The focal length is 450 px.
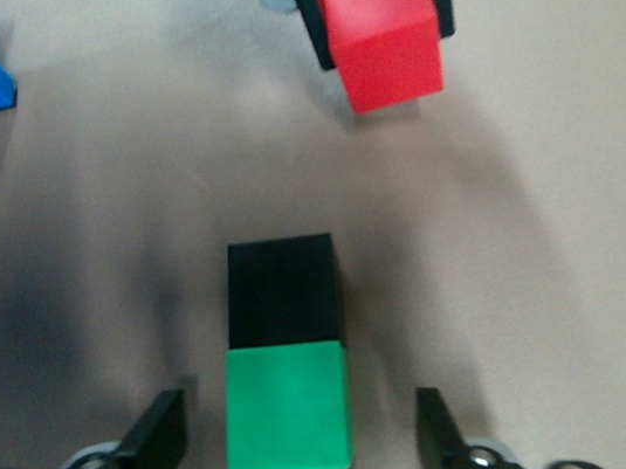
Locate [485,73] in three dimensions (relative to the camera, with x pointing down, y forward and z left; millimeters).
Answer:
(-74, 205, -79)

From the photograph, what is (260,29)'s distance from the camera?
0.763 ft

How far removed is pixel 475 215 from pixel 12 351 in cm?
19.7

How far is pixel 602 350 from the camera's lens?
0.513 feet

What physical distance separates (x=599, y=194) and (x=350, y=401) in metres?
0.128

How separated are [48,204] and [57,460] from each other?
11.0cm

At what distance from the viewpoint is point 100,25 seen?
9.85 inches

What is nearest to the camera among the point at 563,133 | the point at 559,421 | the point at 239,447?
the point at 239,447

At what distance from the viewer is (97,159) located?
217 millimetres

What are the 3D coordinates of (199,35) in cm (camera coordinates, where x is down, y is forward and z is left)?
(-10.3, 23.7, 5.9)

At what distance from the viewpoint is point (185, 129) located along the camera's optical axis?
216mm

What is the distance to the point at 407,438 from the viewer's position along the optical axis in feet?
0.512

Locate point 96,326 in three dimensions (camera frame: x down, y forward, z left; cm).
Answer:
(3.8, 18.7, 8.8)

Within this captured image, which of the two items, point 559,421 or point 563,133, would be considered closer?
point 559,421

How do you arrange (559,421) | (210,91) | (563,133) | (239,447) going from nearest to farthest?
(239,447), (559,421), (563,133), (210,91)

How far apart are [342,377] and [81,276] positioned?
0.128 m

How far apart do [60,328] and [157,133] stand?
96 millimetres

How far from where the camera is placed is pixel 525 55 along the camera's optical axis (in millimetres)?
205

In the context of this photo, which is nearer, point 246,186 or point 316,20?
point 316,20

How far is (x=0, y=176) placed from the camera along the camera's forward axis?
0.222 m

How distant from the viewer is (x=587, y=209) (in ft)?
0.575

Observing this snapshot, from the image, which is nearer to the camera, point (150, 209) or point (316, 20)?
point (316, 20)

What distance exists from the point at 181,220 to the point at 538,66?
17.5 cm
